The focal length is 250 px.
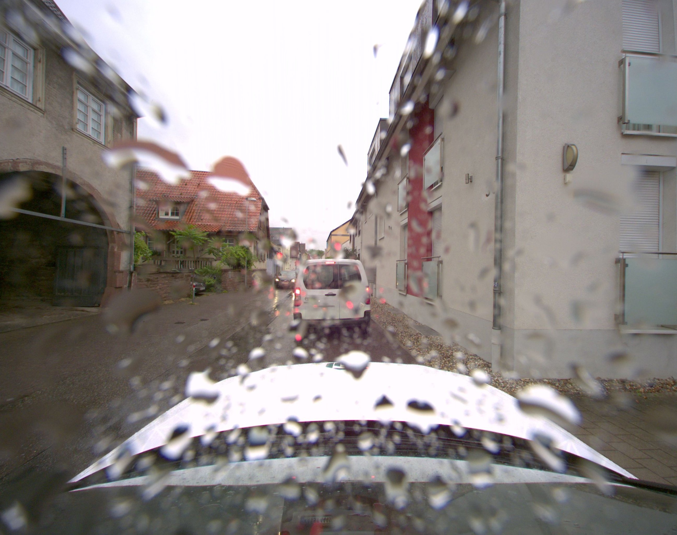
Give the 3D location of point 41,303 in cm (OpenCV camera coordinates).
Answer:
(-968, 118, 814)

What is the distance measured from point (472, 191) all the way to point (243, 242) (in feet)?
57.6

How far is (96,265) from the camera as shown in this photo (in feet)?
27.1

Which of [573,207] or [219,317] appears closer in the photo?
[573,207]

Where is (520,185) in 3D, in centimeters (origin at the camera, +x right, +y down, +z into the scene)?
(260, -116, 372)

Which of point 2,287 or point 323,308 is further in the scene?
point 2,287

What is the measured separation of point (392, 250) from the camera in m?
10.5

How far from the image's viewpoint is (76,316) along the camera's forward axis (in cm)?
731

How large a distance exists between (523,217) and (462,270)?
1.58 m

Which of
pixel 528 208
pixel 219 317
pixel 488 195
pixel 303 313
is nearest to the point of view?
pixel 528 208

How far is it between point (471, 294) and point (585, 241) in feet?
5.85

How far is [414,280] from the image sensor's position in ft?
25.7

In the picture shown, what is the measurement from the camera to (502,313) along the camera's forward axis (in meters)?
3.86

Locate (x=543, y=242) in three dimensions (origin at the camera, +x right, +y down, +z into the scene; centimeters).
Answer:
(294, -34, 372)

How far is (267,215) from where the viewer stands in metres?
26.3

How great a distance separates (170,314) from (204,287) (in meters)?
5.98

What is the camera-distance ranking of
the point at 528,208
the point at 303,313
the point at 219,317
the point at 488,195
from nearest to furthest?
the point at 528,208 → the point at 488,195 → the point at 303,313 → the point at 219,317

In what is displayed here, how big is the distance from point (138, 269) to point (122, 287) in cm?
90

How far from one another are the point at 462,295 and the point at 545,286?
1454 millimetres

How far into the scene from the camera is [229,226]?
19023 millimetres

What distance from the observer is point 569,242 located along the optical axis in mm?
3762

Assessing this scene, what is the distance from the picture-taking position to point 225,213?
19.9m
